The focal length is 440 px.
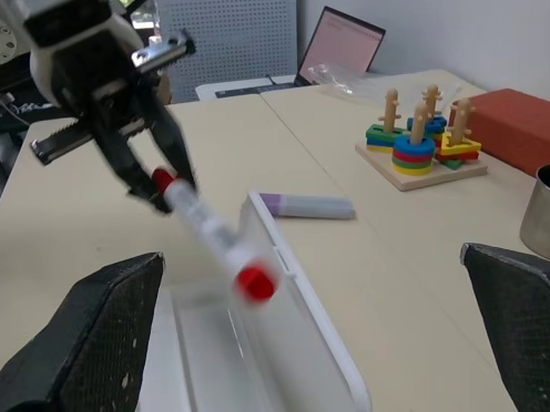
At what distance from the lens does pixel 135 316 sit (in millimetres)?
84

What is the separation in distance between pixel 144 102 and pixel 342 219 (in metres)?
0.317

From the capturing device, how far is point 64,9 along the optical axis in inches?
7.70

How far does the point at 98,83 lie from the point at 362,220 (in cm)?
35.4

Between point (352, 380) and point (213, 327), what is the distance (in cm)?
21.1

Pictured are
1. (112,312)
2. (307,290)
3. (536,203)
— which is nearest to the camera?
(112,312)

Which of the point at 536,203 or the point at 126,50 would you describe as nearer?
the point at 126,50

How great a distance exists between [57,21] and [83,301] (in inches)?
7.02

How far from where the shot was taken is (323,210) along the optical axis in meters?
0.523

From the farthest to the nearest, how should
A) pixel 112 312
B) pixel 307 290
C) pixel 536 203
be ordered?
1. pixel 536 203
2. pixel 307 290
3. pixel 112 312

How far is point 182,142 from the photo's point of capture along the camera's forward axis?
258 mm

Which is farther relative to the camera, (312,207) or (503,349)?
(312,207)

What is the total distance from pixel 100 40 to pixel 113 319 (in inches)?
7.71

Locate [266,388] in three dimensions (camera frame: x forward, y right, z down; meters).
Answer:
(0.318, -0.006, 0.135)

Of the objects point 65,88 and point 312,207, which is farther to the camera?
point 312,207

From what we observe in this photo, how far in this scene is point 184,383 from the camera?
327 millimetres

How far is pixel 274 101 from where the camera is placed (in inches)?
33.39

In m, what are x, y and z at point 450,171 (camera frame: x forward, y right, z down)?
(0.599, 0.241, -0.048)

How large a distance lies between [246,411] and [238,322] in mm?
82

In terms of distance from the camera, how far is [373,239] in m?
0.487

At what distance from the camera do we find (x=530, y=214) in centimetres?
47.7

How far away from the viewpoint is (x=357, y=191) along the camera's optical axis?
1.888ft

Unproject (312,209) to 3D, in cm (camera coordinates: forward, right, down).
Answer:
(52.2, 4.4, 0.5)
